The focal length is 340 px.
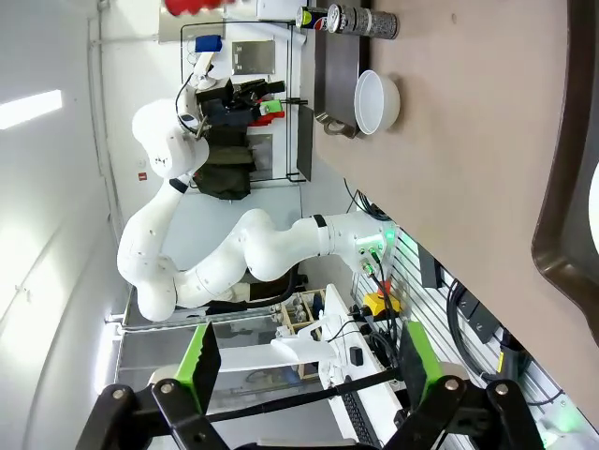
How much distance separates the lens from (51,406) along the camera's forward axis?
78.76 inches

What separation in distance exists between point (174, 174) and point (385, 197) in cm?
44.8

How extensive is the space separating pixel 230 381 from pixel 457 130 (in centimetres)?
314.1

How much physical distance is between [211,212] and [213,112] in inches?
171.32

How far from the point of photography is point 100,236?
11.432 ft

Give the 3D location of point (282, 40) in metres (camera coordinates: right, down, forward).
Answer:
(-0.273, -2.392, 3.768)

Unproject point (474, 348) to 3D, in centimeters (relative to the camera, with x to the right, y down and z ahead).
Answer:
(34.7, 23.4, 60.3)

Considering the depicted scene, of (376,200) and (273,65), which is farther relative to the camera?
(273,65)

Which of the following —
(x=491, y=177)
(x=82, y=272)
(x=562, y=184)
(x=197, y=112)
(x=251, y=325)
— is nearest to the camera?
(x=562, y=184)

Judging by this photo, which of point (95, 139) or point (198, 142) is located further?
point (95, 139)

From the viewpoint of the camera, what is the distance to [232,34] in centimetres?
356.8

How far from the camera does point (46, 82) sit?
220.1 cm

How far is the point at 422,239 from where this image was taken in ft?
1.721

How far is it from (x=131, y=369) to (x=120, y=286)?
3.901 feet

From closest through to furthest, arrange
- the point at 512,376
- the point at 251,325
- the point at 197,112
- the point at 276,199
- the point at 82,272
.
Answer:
the point at 512,376 → the point at 197,112 → the point at 82,272 → the point at 251,325 → the point at 276,199

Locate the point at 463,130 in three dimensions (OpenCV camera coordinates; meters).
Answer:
(0.208, -0.133, 0.396)

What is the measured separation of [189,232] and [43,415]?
3370 millimetres

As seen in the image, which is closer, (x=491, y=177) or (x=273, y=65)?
(x=491, y=177)

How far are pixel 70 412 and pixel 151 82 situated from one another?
3659 millimetres

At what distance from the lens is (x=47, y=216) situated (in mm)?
2358

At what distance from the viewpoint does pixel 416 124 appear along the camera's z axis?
19.52 inches

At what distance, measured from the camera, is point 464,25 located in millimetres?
346

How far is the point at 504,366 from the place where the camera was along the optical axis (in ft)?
1.523
